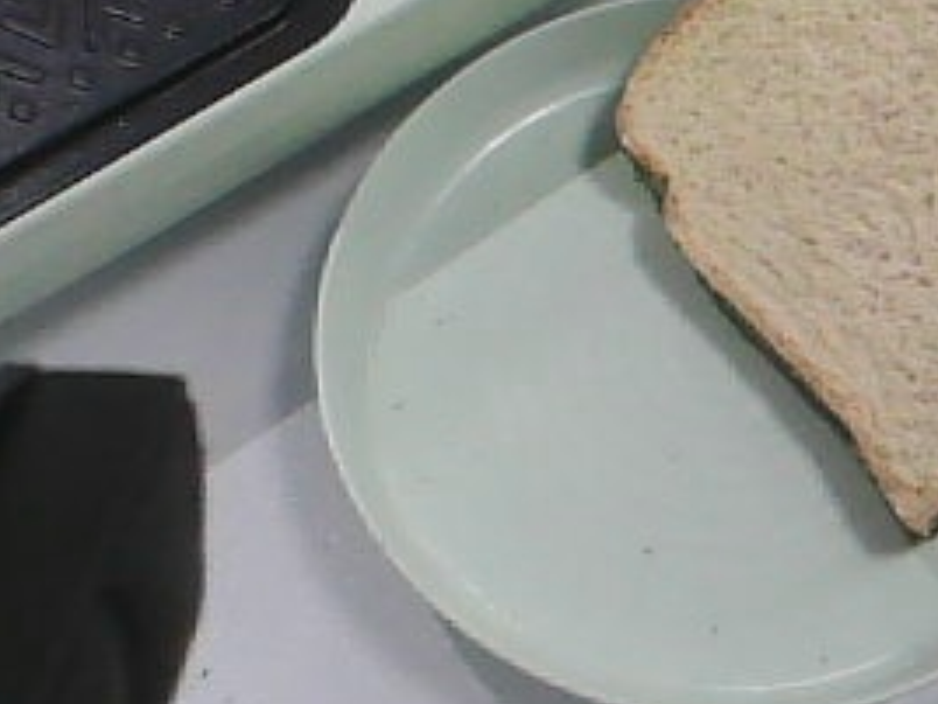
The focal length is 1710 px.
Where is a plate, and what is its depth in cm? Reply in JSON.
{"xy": [579, 460], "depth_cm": 38.7}
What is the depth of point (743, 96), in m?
0.416
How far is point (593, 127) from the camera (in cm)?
43.9
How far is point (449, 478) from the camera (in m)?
0.383
